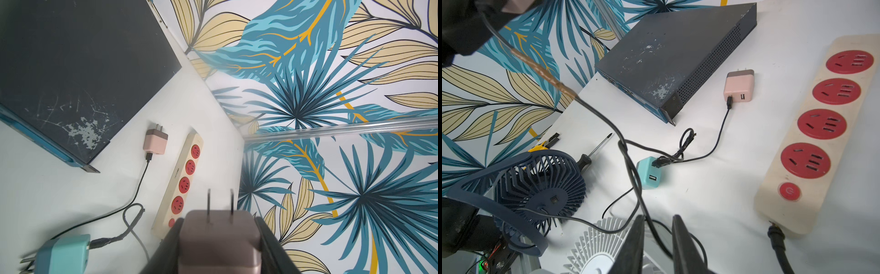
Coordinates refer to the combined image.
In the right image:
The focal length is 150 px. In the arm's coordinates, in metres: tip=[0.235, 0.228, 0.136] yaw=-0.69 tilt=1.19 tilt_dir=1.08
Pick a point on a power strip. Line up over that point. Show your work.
Power strip: pixel (821, 133)
Going straight down, the gripper lands at: (705, 245)
Offset right in the image ≈ 0.145 m
Offset up in the image ≈ 0.083 m
Image right, in the arm's axes = (cos(yaw), sin(yaw)) = (cos(-0.69), sin(-0.69)) = (0.771, -0.637)
Image up, in the arm's axes = (-sin(yaw), cos(yaw)) = (0.637, 0.771)
Move = offset right · image right + offset up · image up = 0.145 · (0.771, -0.637) + 0.083 · (0.637, 0.771) = (0.165, -0.028) m
New position = tip + move = (0.235, 0.228) + (0.165, -0.028) = (0.400, 0.200) m
Distance to move = √(0.165² + (-0.028)²) = 0.167 m
Lined up to begin with (within 0.02 m)? 0.167 ≥ 0.02, so no
